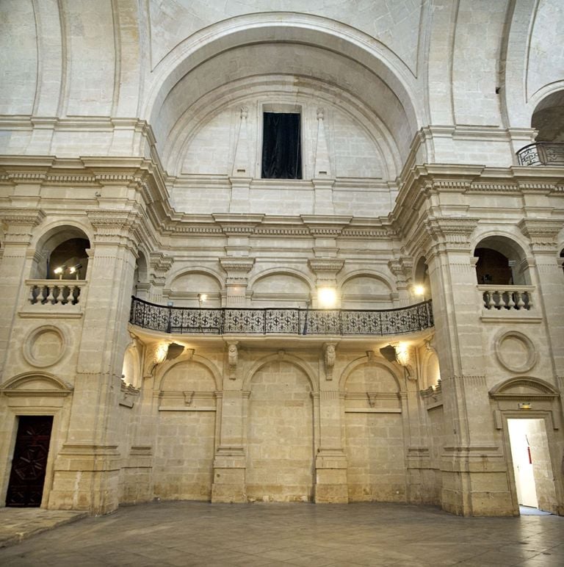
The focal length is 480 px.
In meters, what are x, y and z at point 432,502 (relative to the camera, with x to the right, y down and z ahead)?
(4.25, 6.18, 13.50)

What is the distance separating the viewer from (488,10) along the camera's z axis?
48.5ft

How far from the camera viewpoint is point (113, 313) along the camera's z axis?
484 inches

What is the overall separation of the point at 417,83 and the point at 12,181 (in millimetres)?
12609

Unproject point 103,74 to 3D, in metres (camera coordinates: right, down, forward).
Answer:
(-5.58, -6.52, 14.95)

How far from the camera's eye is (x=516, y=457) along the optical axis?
14.0 m

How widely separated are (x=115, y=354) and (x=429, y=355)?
9125 mm

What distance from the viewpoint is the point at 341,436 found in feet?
47.4

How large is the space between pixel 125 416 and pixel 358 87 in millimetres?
13913

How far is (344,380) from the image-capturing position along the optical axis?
591 inches

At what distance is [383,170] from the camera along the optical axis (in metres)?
17.9

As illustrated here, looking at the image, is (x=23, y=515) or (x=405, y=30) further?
(x=405, y=30)

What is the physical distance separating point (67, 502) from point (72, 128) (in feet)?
34.0

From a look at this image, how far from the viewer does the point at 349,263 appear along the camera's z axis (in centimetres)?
1647

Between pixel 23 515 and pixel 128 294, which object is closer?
pixel 23 515

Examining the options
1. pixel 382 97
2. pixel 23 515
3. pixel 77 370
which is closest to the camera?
pixel 23 515

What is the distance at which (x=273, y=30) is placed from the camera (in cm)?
1636

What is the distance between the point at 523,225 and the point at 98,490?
12.8 metres

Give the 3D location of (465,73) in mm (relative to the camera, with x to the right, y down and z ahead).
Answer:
(5838, -6654, 15195)

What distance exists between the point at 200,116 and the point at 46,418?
39.2 ft

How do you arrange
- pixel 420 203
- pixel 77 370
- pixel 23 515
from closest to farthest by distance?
1. pixel 23 515
2. pixel 77 370
3. pixel 420 203

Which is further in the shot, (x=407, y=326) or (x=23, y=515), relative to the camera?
(x=407, y=326)

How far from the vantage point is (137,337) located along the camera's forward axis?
13.9 meters
